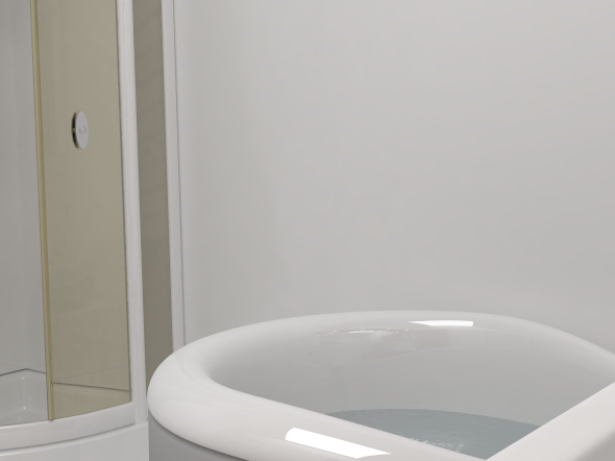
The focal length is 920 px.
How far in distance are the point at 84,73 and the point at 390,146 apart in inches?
35.4

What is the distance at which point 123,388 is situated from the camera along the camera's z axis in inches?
110

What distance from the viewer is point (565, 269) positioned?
7.16 feet

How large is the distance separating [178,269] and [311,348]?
92cm

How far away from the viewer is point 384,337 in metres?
2.22

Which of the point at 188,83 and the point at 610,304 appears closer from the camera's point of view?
the point at 610,304

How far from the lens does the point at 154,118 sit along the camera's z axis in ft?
9.35

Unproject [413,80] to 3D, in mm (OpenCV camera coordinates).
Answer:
(276, -390, 2398)

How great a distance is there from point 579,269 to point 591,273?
3 cm

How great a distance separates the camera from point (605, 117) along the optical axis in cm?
209

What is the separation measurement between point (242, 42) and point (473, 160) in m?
0.85

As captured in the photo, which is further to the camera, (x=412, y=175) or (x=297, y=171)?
(x=297, y=171)

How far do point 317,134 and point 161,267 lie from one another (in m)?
0.69

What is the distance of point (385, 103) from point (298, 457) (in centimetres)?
128

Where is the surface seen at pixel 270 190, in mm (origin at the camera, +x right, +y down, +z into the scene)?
(-109, -119, 2735)

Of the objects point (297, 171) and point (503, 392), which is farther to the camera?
point (297, 171)

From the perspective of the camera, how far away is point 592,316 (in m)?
2.15

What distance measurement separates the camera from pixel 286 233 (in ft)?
8.90

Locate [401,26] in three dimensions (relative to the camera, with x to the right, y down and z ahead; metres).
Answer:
(0.25, -0.53, 2.41)

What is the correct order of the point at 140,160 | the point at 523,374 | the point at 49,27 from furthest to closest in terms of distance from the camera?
the point at 140,160 → the point at 49,27 → the point at 523,374

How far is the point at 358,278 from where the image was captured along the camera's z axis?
2.56 m

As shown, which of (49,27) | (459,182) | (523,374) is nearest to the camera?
(523,374)

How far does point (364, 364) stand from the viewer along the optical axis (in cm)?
221
